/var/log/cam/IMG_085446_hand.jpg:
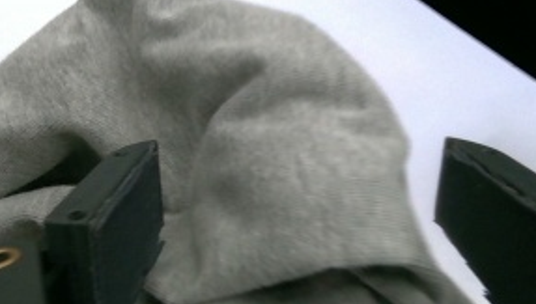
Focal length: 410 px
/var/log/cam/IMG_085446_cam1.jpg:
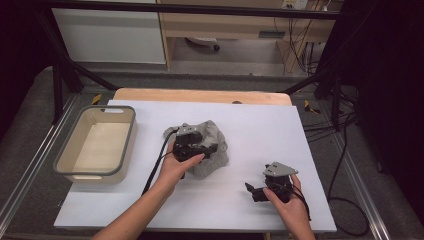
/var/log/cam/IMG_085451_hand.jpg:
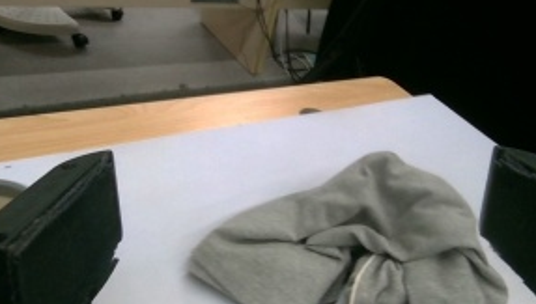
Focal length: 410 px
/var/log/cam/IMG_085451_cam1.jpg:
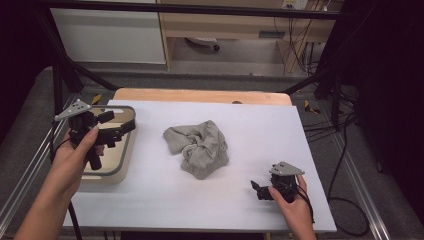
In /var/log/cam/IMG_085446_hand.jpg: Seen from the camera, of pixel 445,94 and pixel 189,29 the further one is pixel 445,94.
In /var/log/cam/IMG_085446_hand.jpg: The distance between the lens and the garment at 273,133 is 0.093 metres.
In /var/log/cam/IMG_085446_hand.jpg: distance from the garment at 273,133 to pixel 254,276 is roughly 0.032 metres
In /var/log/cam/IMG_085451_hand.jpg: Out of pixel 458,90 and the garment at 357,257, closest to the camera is the garment at 357,257.
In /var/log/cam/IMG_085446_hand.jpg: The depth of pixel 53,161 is 0.097 metres.
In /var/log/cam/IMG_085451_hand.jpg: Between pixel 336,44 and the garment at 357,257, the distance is 1.377 metres.
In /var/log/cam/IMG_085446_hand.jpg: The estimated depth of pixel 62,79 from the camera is 0.107 metres.
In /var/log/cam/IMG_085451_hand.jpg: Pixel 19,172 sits 0.374 metres from the camera.
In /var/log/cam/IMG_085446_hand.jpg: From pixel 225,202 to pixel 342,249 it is 0.031 metres.
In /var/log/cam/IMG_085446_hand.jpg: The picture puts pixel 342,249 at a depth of 0.074 metres.
